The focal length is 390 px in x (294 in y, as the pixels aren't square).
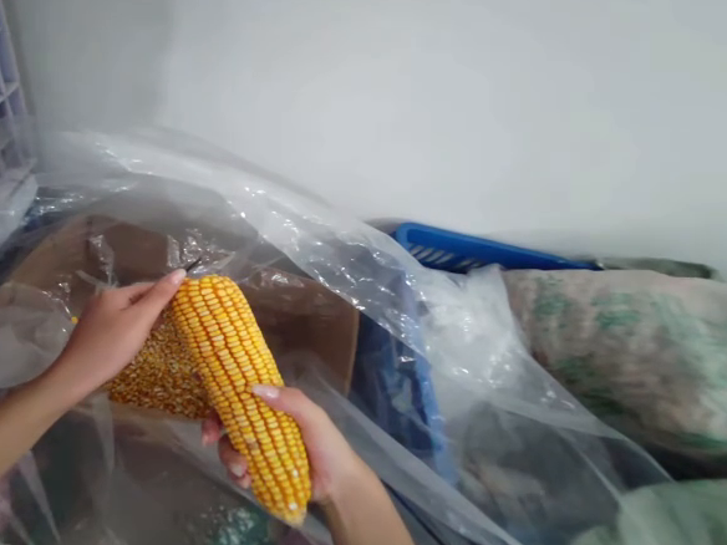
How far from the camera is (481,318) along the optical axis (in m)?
0.560

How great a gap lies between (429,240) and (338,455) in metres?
0.454

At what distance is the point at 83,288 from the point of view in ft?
1.249

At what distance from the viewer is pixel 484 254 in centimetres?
72.1

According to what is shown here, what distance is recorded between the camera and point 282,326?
79.1 cm

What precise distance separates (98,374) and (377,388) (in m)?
0.330

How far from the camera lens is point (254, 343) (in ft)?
0.892

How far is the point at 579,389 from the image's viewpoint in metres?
0.575

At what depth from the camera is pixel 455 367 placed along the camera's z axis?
49.5cm

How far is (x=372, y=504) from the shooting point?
292mm

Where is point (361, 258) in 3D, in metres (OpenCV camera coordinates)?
(-0.005, -0.018, 0.405)

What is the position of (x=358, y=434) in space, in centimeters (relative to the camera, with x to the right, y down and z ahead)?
(-1.1, 19.6, 40.1)

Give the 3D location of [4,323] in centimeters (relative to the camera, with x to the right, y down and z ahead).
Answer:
(-32.6, 7.0, 28.8)

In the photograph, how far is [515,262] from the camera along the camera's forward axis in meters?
0.721
